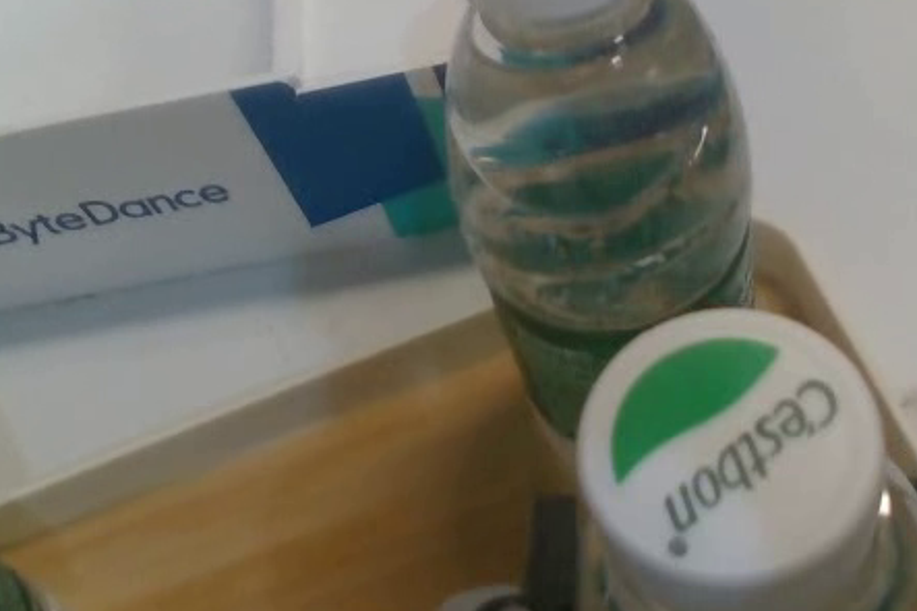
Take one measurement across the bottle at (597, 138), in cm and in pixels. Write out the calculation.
True size ~ 5.8 cm
Endpoints: (450, 142), (744, 135)
Apparent size = sqrt((744 - 450)**2 + (142 - 135)**2) = 294 px
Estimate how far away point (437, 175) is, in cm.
37.2
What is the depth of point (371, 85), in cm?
33.5
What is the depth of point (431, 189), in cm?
37.8
